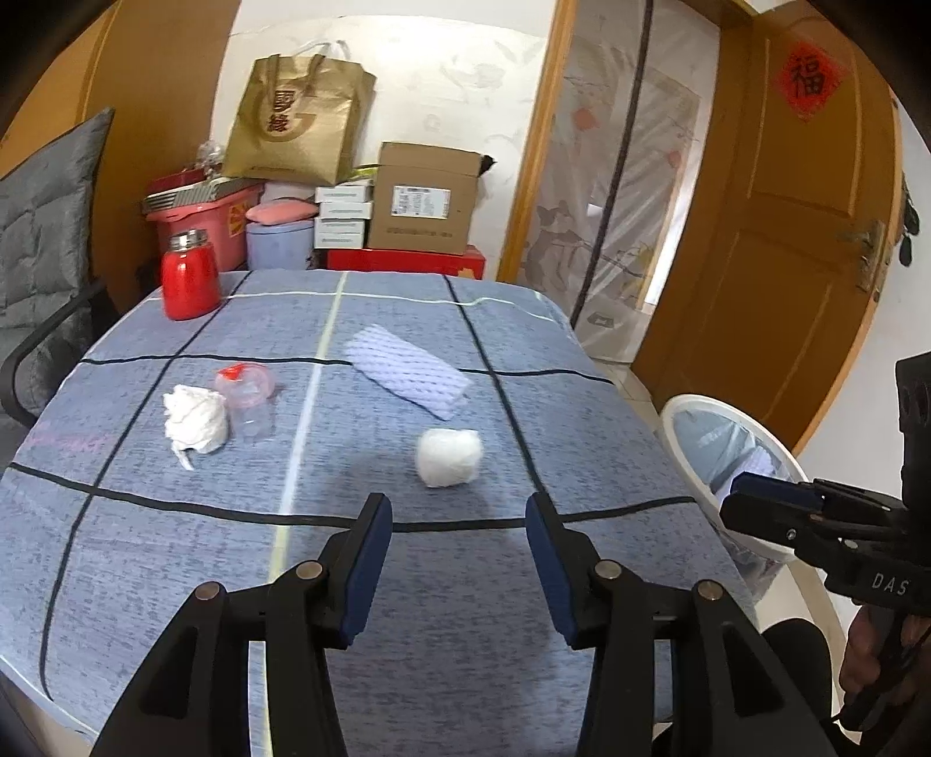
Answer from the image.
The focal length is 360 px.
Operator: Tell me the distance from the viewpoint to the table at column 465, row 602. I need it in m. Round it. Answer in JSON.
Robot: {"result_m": 0.15}
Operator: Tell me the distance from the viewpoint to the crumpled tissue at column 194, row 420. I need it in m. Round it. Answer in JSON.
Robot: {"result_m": 0.18}
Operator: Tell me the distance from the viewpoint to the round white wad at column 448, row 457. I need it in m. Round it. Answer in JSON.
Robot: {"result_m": 0.20}
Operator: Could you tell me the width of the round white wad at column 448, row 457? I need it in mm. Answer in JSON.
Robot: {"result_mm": 39}
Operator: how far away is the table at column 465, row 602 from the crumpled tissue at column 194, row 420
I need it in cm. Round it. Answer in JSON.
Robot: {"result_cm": 19}
